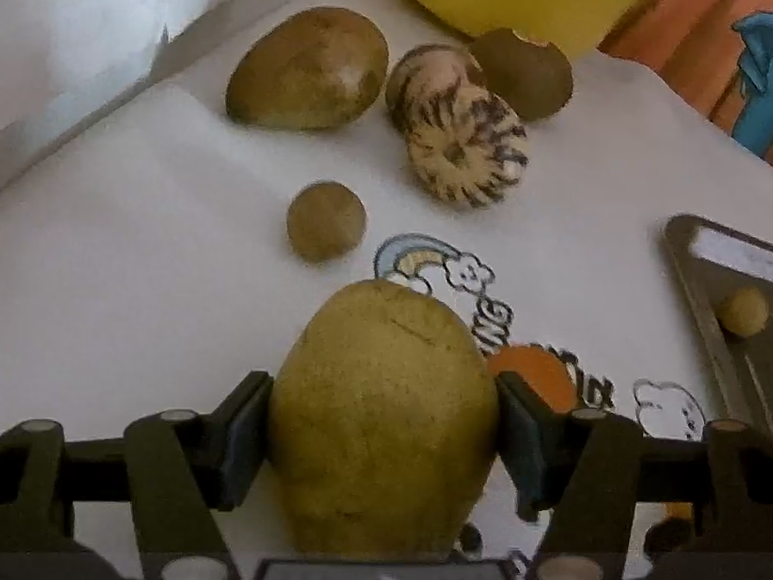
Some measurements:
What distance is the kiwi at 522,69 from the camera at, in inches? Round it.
Roughly 13 inches

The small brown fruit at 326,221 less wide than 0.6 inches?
No

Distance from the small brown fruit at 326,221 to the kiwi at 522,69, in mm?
Roughly 185 millimeters

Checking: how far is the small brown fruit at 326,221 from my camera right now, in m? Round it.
Roughly 0.21 meters

